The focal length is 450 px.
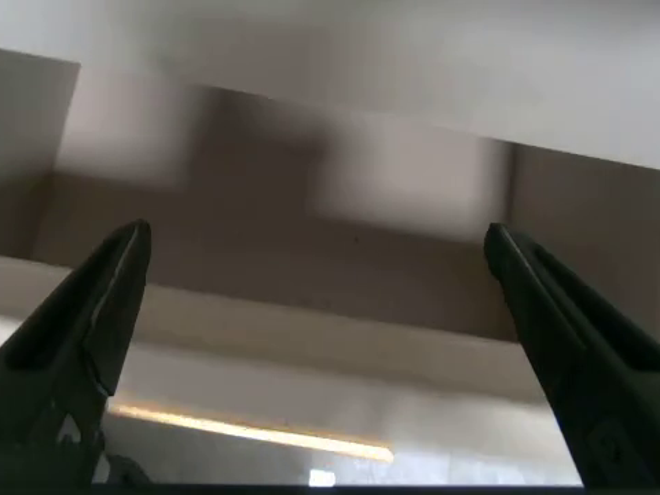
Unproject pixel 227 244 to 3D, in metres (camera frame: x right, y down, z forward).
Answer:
(-0.064, -0.002, 0.278)

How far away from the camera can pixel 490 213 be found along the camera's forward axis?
288 mm

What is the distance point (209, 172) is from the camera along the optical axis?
0.28 meters

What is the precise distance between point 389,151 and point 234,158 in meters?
0.10

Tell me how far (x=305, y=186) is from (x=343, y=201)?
25 millimetres

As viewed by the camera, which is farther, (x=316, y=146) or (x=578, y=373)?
(x=316, y=146)

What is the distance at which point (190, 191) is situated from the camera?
0.916 feet

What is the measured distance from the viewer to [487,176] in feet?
0.93

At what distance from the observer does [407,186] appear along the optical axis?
0.924ft

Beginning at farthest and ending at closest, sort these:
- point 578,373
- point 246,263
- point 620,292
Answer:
point 246,263 → point 620,292 → point 578,373

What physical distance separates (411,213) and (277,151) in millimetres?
92

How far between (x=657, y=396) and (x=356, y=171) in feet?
0.72

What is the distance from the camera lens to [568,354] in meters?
0.10

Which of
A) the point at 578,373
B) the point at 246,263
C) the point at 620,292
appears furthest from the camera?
the point at 246,263

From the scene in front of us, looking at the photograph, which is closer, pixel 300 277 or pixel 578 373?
pixel 578 373

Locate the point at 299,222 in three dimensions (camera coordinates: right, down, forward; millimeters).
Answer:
(-20, -16, 280)

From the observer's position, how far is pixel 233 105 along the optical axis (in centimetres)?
28.2

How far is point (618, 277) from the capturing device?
0.665ft

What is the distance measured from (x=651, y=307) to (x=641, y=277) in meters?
0.01

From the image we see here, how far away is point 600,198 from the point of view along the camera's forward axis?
0.22 meters

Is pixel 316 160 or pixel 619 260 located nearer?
pixel 619 260

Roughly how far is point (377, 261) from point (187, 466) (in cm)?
16.3

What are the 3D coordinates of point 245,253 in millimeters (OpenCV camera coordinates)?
(-53, 4, 278)
